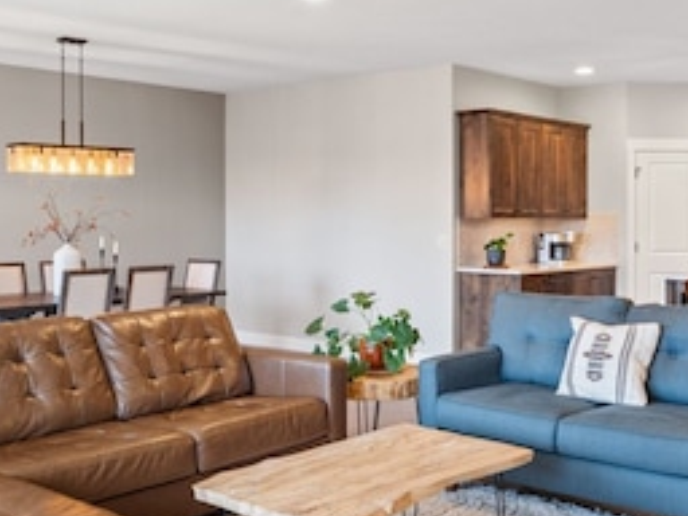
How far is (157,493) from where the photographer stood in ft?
12.2

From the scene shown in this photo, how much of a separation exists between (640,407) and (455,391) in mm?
901

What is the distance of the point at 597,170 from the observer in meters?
9.21

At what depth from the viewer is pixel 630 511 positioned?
4166mm

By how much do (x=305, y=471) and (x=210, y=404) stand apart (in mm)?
1257

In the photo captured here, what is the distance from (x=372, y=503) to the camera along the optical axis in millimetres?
2903

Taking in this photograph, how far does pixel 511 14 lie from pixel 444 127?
2.10 m

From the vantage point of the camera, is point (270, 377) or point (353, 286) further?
point (353, 286)

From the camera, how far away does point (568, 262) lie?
29.7 feet

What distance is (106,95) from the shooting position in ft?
28.8

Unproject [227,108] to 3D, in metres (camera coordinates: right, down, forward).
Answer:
(-1.30, -1.68, 9.87)

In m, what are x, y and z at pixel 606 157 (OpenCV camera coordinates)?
(2.71, -1.06, 9.14)

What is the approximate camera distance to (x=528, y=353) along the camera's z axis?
477cm

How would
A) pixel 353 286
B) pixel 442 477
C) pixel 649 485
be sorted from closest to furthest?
pixel 442 477 → pixel 649 485 → pixel 353 286

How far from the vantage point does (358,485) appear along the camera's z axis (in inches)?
122

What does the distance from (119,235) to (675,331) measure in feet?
19.8

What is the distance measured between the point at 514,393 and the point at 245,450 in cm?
137

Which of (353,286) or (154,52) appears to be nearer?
(154,52)

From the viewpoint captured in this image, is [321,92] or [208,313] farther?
[321,92]

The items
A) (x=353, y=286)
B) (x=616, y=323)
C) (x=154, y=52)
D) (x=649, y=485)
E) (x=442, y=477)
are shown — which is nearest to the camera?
(x=442, y=477)

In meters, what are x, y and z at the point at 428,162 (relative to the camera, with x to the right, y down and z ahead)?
(0.77, -0.88, 8.03)

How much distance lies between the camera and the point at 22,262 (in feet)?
26.3

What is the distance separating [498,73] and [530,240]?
1.73 meters
